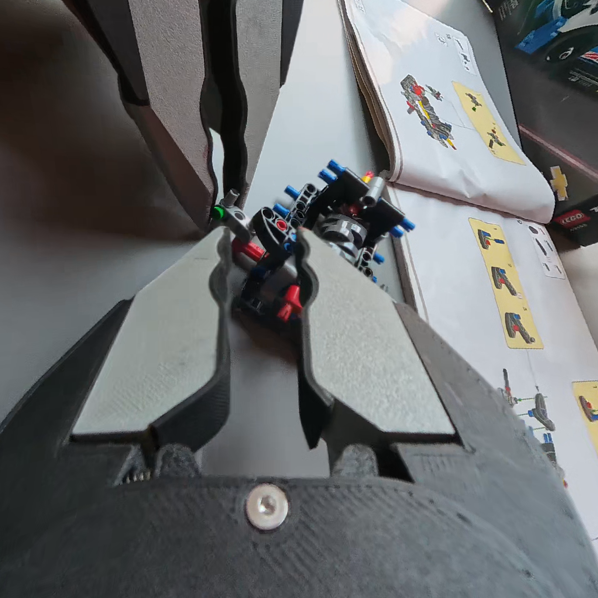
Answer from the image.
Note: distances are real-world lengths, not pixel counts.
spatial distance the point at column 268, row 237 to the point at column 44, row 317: 0.093 meters
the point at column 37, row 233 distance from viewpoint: 0.131 meters
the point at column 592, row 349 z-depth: 0.311 meters
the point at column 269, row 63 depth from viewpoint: 0.137 meters
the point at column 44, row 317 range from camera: 0.125 meters
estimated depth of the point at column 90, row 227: 0.142 meters
